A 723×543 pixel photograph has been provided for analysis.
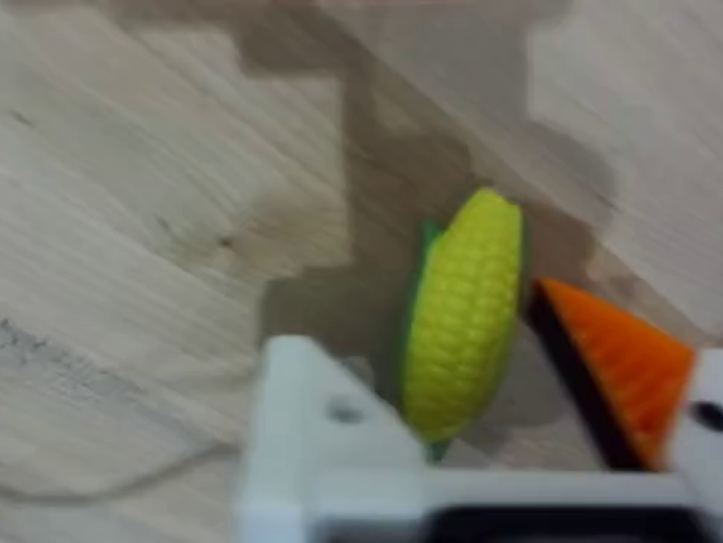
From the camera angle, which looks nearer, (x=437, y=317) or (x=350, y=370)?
(x=437, y=317)

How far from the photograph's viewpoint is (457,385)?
0.18 metres

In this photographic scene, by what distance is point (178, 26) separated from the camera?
155mm

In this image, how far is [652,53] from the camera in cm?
17.8

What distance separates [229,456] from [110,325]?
69 mm

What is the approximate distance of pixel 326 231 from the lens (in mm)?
183

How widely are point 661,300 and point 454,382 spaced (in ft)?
0.31

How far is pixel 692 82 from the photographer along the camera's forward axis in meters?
0.18

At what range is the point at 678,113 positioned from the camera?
0.19 m

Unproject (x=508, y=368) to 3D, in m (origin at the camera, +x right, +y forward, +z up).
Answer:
(0.056, 0.213, -0.037)

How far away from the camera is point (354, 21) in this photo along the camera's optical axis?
0.16 meters

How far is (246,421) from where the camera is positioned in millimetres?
205

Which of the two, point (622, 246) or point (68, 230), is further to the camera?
point (622, 246)

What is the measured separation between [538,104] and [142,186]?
5.05 inches

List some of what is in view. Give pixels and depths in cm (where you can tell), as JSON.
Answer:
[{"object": "vegetable", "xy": [461, 314], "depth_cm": 17.1}, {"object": "plain white holder", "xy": [314, 438]}]

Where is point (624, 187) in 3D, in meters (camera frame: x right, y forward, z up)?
(0.090, 0.192, 0.029)

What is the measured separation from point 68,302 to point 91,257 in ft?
0.06

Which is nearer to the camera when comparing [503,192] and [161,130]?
[161,130]
